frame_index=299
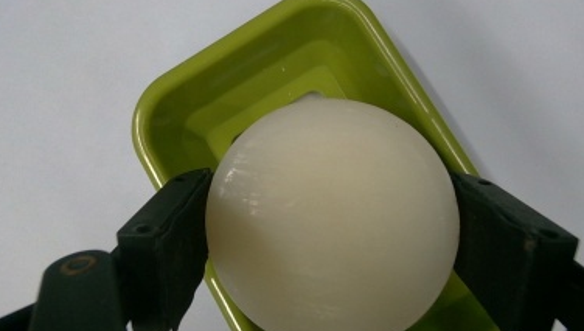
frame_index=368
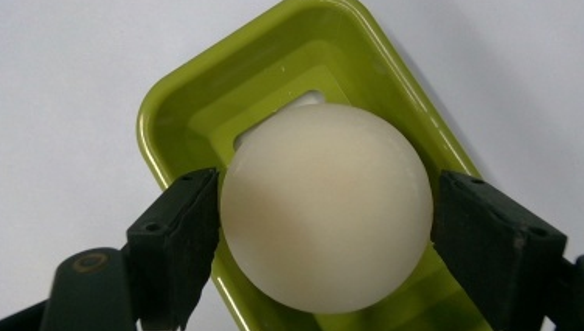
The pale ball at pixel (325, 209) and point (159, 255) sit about 3.6 cm from each other.
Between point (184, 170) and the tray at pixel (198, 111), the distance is 2.5 cm.
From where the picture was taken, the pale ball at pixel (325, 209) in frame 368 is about 7.8 cm away.
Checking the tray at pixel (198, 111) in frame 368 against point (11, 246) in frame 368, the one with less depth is the tray at pixel (198, 111) in frame 368.
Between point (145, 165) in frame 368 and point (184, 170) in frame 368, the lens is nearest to point (184, 170) in frame 368.
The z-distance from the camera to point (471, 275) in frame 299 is 8.0 cm.
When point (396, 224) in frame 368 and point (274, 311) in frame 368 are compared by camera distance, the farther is point (274, 311) in frame 368.
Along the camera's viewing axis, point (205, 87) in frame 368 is 12.4 cm out.
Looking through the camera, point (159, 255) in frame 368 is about 6.4 cm away.
